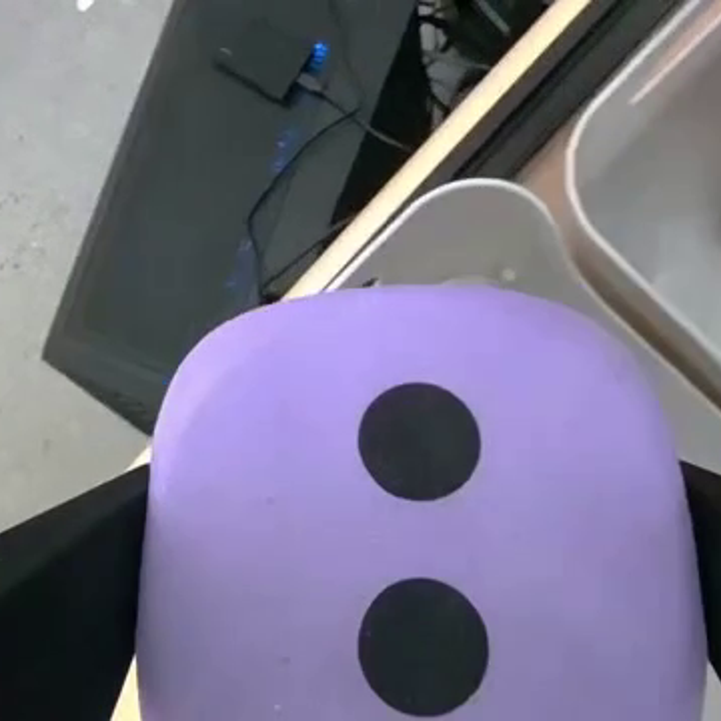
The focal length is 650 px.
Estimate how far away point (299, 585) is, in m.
0.086
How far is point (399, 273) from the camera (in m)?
0.183
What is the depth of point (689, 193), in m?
0.218
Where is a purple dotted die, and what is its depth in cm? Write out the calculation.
Position in the image: (421, 499)
Edges: (149, 503), (685, 503)
Size in pixels = 685 − 149 = 536 px
Real size ≈ 7.4 cm
Distance = focal length × real size ÷ size in pixels = 650 × 7.4 ÷ 536 = 9.0 cm
